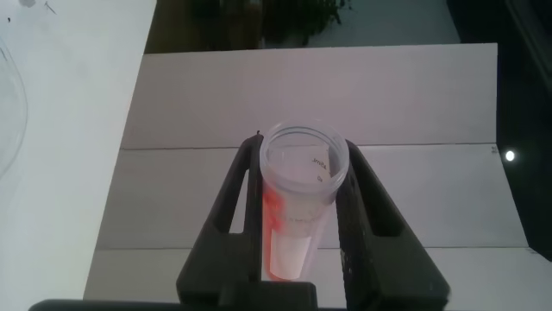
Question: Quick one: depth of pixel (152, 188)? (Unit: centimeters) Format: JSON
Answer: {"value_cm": 108.1}

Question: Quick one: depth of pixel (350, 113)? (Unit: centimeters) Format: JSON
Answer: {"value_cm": 115.7}

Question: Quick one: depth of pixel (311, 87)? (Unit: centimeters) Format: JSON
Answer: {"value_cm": 116.1}

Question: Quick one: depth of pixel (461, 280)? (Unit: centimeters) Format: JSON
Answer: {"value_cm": 89.7}

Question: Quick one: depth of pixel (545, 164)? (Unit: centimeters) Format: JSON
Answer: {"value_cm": 269.1}

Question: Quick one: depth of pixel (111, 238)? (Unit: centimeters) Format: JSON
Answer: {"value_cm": 101.4}

